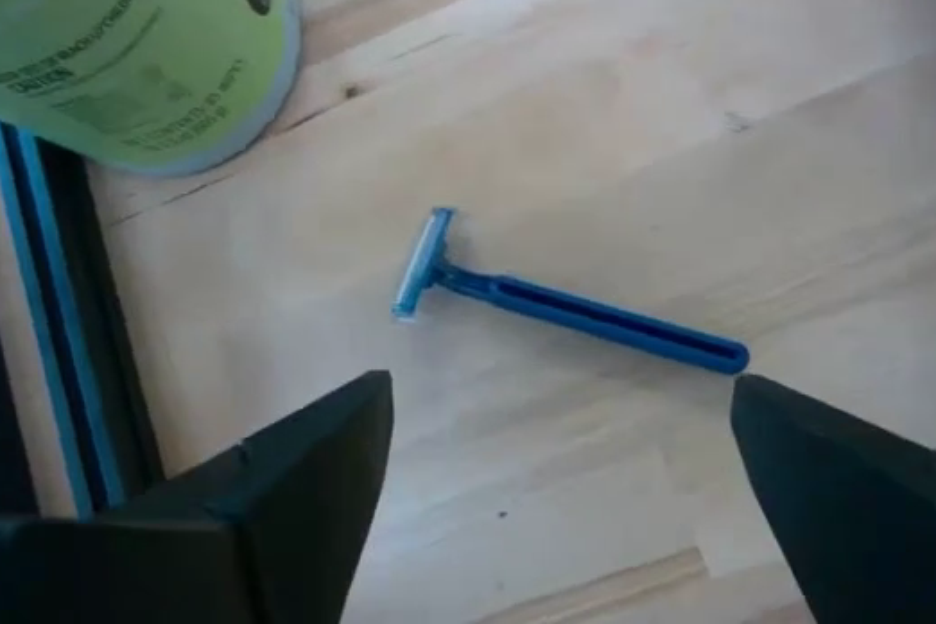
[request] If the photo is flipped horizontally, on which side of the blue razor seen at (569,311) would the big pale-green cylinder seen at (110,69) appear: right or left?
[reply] right
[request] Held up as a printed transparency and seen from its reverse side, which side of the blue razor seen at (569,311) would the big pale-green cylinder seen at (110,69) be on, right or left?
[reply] right
